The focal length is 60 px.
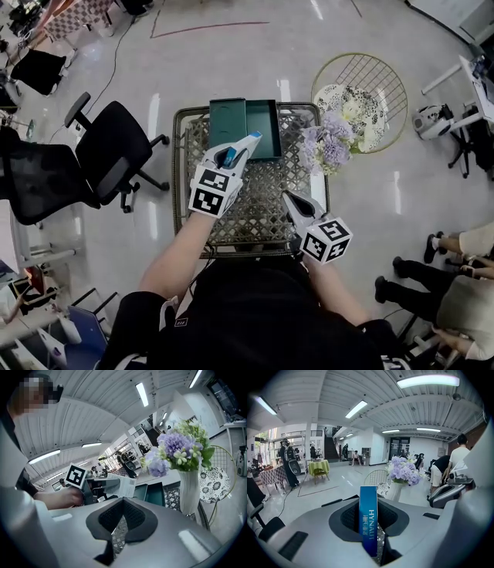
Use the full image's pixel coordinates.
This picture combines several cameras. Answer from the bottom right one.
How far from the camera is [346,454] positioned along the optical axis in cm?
470.3

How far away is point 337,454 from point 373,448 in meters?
3.911

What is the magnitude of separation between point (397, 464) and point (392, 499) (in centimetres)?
20.3

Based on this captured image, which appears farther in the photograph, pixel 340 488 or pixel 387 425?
pixel 387 425

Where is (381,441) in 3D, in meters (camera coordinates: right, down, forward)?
(0.976, -2.218, 4.232)

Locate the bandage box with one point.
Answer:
[368, 518]

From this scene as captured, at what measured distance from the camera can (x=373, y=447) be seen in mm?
3926

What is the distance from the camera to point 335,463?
3.365 metres

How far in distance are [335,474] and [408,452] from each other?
526.7cm

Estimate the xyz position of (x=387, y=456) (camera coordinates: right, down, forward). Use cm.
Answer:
(170.5, -116.5, 522.4)

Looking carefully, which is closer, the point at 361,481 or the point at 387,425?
the point at 361,481

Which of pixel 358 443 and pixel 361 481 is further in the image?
pixel 358 443

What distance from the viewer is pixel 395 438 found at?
14.957ft

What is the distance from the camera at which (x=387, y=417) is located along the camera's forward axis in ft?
7.297

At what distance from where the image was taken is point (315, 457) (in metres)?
3.307

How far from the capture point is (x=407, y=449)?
4.114 meters

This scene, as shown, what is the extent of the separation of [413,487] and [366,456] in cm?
318.8

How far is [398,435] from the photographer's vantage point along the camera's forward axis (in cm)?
399.4
